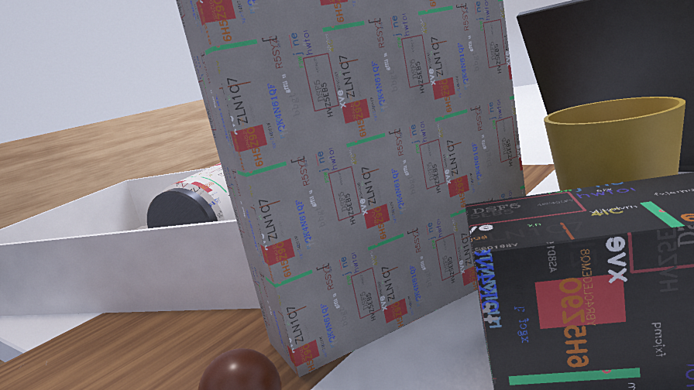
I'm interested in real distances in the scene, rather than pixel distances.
Euclidean the point at column 479, row 367–the point at column 472, row 283:
0.087 metres
Euclidean the point at column 561, row 179–the point at column 433, row 152:
0.093 metres
Euclidean the point at column 53, row 371–the point at column 559, row 196:
0.369 metres
the point at column 561, row 179 depth estimate:
0.335 metres
the point at column 433, row 152 depth estimate:
0.318 metres
farther from viewpoint the point at column 472, row 283 vs the point at column 73, row 299:
the point at column 73, row 299
range delta the point at column 53, row 371 minus the point at column 479, row 367:
0.094 metres
camera depth of the point at column 559, row 196:
0.261 metres
